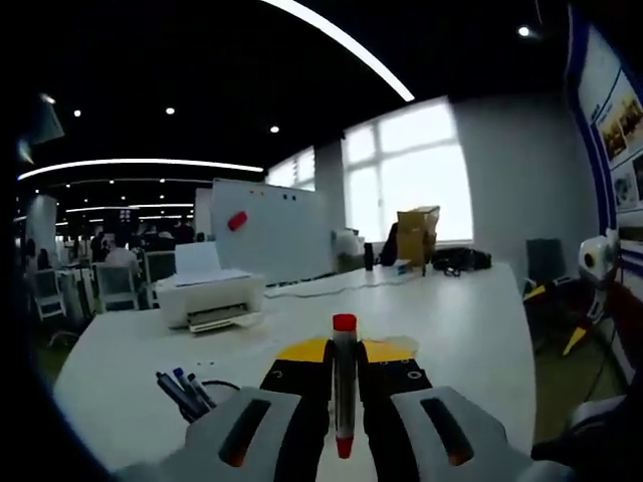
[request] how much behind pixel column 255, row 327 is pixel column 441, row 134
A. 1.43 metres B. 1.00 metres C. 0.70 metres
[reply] A
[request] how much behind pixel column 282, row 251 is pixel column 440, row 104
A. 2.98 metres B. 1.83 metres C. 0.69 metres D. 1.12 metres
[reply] C
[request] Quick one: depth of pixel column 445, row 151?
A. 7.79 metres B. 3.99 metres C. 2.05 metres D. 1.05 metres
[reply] C
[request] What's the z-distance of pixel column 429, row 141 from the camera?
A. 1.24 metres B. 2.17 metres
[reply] B
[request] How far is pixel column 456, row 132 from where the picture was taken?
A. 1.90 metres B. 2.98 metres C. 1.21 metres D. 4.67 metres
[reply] A
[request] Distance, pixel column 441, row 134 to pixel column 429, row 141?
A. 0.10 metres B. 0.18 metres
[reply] B
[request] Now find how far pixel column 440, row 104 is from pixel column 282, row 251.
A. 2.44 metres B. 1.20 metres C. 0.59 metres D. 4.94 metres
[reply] A
